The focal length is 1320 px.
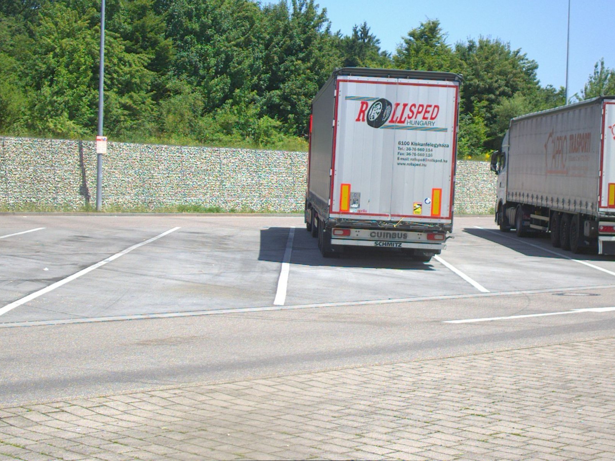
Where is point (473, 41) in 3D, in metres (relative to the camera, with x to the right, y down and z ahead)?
(9.25, -10.47, 73.38)

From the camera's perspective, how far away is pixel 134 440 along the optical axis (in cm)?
752

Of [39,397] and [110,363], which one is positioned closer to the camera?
[39,397]

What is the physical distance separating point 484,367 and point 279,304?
8294 mm

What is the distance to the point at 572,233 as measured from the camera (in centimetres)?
3667

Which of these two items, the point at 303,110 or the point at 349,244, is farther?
the point at 303,110

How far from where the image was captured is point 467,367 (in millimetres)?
10903

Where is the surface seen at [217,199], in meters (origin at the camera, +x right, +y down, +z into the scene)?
(-3.58, -1.24, 52.41)

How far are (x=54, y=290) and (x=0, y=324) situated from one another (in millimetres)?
4008

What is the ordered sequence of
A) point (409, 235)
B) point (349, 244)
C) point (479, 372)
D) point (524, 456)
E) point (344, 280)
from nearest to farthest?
point (524, 456) < point (479, 372) < point (344, 280) < point (409, 235) < point (349, 244)

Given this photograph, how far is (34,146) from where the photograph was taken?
46746mm

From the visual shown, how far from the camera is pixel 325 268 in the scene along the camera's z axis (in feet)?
84.7

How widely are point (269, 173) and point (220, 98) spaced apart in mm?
4414

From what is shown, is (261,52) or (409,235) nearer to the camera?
(409,235)

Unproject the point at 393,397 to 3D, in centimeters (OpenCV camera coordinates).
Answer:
(61, 117, 932)

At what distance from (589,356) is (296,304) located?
7.77 metres

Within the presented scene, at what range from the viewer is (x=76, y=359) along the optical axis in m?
12.1

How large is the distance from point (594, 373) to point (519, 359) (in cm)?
84

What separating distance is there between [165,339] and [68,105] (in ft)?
123

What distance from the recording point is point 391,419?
27.7 feet

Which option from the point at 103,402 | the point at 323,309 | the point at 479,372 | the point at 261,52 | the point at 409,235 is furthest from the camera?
the point at 261,52

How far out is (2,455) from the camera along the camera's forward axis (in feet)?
23.2

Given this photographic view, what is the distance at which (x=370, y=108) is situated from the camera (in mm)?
26555
